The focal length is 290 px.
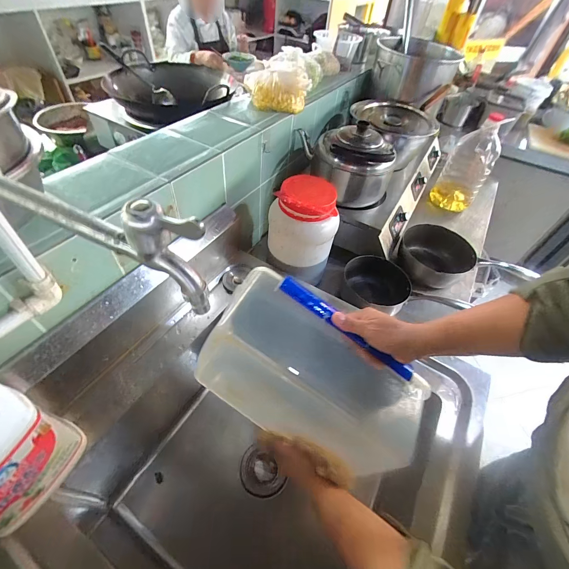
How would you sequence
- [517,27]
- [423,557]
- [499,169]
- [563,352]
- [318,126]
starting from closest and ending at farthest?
[423,557]
[563,352]
[318,126]
[499,169]
[517,27]

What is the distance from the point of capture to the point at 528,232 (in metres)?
1.463

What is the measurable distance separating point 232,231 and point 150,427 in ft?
1.608

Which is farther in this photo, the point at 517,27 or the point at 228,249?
the point at 517,27

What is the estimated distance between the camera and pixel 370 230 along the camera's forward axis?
0.815m

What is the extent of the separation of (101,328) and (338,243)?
640 mm

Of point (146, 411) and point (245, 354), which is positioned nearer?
point (245, 354)

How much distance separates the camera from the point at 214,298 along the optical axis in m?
0.688

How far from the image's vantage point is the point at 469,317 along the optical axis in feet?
1.338

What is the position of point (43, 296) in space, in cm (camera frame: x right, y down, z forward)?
(-32.9, 1.6, 39.9)

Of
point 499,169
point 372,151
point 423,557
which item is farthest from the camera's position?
point 499,169

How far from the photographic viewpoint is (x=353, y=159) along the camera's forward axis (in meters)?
0.731

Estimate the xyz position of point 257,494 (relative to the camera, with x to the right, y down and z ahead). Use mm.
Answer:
(-60, 471, 654)

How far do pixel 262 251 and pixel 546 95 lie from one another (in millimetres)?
1581

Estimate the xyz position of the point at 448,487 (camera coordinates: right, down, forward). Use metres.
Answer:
(0.280, 0.346, 0.499)

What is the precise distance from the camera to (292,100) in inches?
30.01

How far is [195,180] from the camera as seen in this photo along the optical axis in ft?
2.494

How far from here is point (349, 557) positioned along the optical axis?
32.3cm

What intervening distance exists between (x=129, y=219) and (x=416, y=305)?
79.0cm

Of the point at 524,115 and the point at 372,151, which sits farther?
the point at 524,115

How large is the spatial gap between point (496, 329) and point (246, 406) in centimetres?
40.9

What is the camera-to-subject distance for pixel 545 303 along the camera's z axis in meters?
0.361

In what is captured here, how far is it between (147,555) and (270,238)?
0.691m
